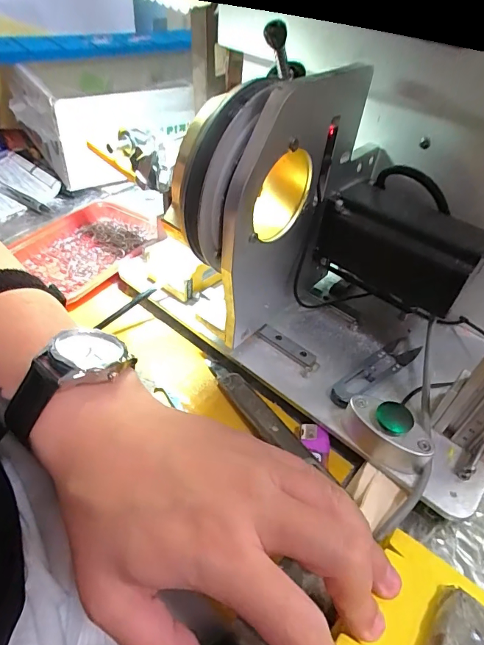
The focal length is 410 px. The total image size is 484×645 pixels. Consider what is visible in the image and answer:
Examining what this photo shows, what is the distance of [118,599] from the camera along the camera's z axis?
0.580 feet

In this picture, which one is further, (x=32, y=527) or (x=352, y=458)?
(x=32, y=527)

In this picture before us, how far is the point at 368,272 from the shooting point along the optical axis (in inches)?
13.87

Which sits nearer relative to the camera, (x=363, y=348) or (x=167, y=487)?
(x=167, y=487)

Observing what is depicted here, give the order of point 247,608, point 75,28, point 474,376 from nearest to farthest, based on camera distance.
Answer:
point 247,608 < point 474,376 < point 75,28

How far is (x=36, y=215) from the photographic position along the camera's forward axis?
19.79 inches

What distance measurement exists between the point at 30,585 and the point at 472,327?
1.379 feet

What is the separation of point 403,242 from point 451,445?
0.491ft

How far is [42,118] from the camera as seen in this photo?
1.591 ft

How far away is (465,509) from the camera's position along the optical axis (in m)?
0.254

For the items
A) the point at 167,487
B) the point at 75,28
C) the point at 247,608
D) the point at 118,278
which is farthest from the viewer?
the point at 75,28

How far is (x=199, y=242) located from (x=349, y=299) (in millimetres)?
180

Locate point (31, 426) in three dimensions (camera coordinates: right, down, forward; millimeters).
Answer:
(-105, 52, 205)

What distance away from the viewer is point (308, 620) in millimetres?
156

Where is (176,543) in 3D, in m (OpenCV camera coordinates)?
(-0.027, 0.092, 0.170)

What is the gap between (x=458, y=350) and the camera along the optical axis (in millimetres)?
354

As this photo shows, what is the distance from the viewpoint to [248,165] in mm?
212

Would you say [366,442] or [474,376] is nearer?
[474,376]

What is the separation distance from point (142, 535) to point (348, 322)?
0.247m

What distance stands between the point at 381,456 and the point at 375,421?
2.8cm

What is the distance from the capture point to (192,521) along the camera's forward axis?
0.567 feet

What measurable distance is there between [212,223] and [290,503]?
0.510ft

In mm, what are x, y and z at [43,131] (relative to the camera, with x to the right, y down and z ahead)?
(-240, -231, 496)
